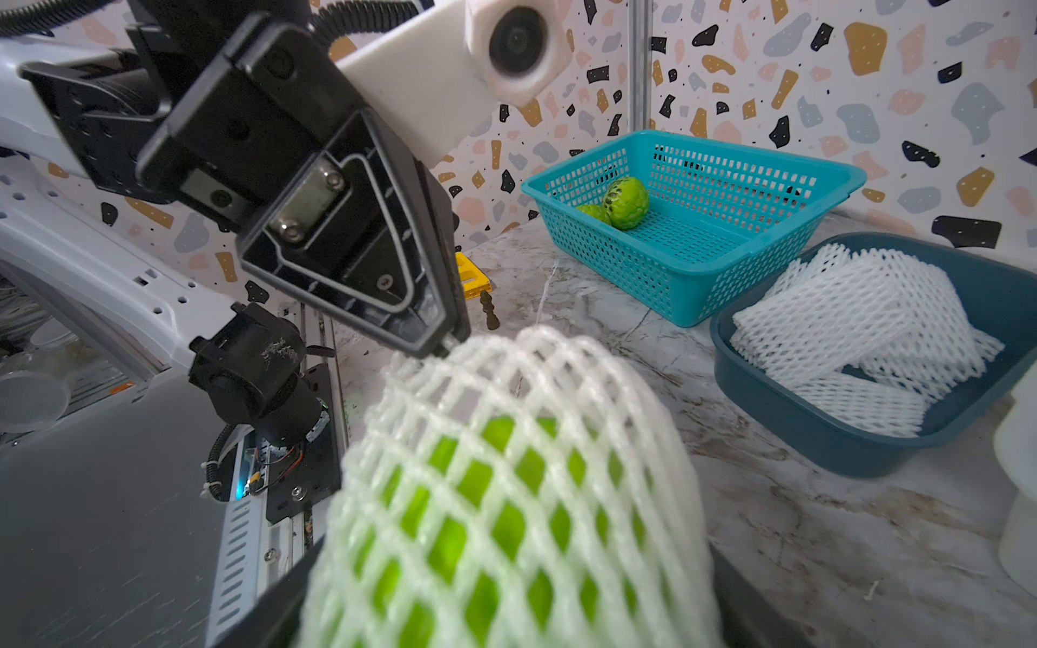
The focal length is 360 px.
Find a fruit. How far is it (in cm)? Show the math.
Location: (624, 201)
Endpoints: (615, 181), (638, 224)
Size in the image = √((638 − 615)² + (224 − 181)²) = 49 px
Real size ≈ 7.2 cm
Depth = focal length × real size / size in the image = 360 × 7.2 / 49 = 52.9 cm
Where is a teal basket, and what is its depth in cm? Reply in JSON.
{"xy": [740, 208], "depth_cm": 51.5}
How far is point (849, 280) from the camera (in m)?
0.278
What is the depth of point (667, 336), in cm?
41.8
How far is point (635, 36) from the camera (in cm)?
69.5
